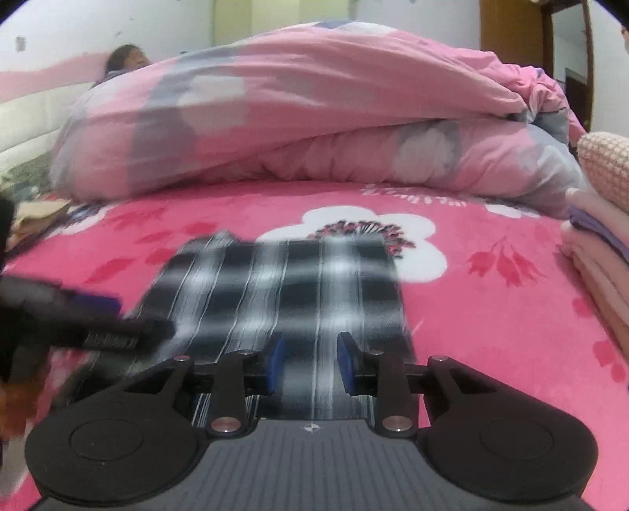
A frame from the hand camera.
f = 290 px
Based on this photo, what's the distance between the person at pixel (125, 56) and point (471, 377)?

Roughly 150.5 centimetres

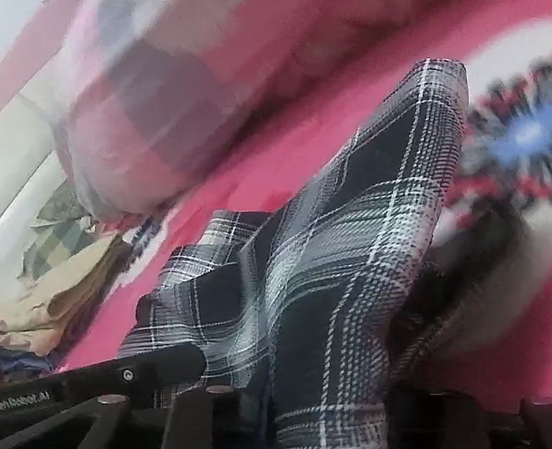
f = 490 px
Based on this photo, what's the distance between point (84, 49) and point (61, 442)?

Roughly 56.4 centimetres

